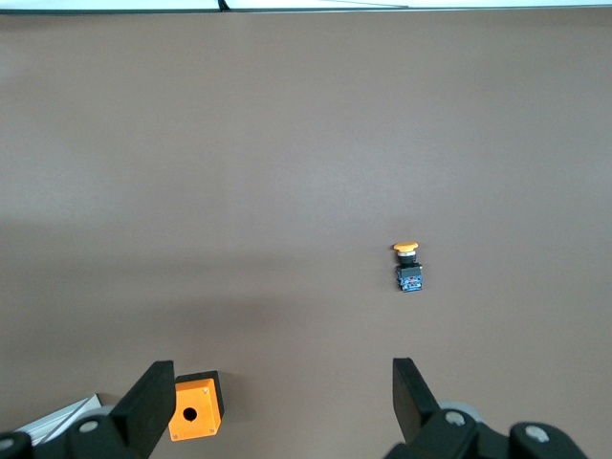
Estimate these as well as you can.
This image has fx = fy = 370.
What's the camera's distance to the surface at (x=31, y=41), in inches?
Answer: Approximately 23.6 in.
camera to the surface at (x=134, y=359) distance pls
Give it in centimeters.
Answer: Approximately 62.8 cm.
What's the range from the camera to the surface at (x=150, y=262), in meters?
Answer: Approximately 0.621 m.
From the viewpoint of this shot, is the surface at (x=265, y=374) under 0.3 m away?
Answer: Nope.
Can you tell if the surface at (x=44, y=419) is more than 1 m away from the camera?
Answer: Nope.
